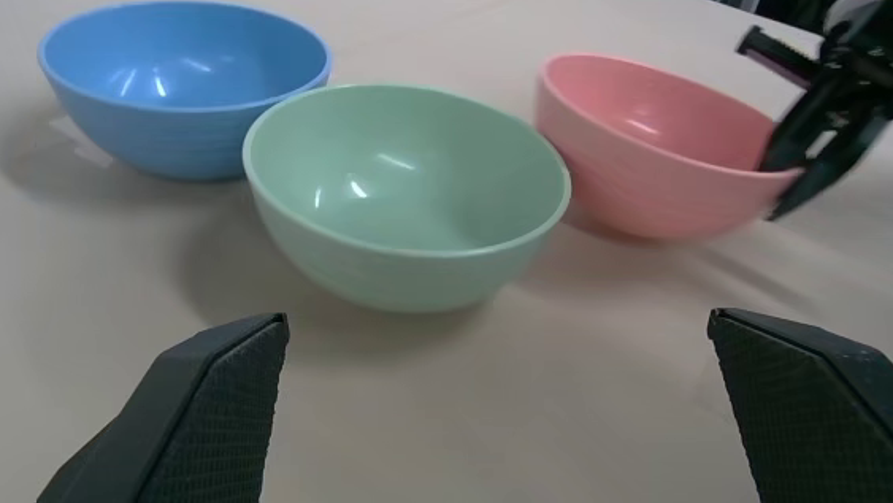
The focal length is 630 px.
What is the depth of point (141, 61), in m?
0.331
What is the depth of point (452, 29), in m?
0.527
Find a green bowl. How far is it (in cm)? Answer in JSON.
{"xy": [413, 199], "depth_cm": 31.1}
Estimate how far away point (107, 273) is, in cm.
25.5
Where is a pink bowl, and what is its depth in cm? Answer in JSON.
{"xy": [666, 178], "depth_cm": 27.7}
